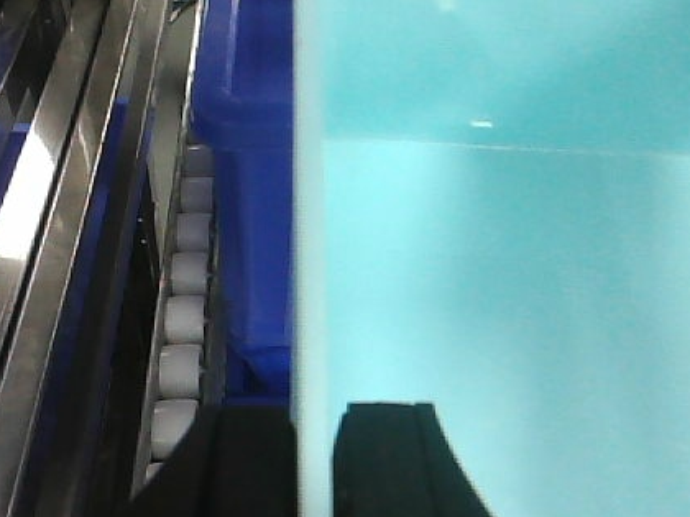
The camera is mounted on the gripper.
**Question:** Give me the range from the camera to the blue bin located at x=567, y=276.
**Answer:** It's roughly 23.0cm from the lens.

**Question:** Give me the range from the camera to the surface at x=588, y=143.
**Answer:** I'd estimate 24.7cm.

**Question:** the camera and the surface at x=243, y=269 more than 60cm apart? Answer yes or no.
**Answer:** No

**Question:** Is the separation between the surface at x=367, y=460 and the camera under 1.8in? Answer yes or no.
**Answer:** No

